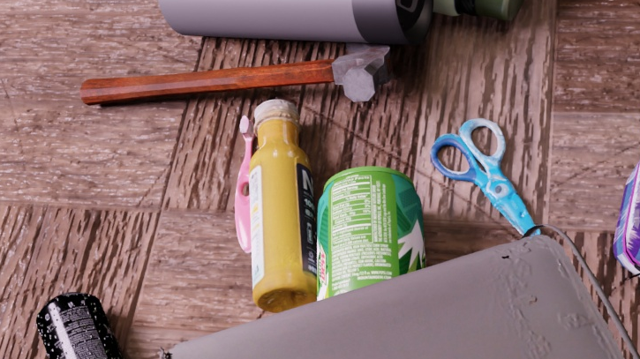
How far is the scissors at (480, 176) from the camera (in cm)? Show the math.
Edge pixels: (431, 148), (534, 225)
Physical span parallel to the image plane: about 10.7 cm
Apparent span = sqrt((534 - 431)^2 + (225 - 148)^2) = 129 px
Focal length: about 810 px
Distance from the camera = focal length * physical span / apparent span = 810 * 10.7 / 129 = 67.2 cm
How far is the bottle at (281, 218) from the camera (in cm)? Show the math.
Edge pixels: (277, 98), (286, 310)
Physical span parallel to the image plane: about 17.6 cm
Apparent span = sqrt((286 - 277)^2 + (310 - 98)^2) = 212 px
Distance from the camera = focal length * physical span / apparent span = 810 * 17.6 / 212 = 67.2 cm
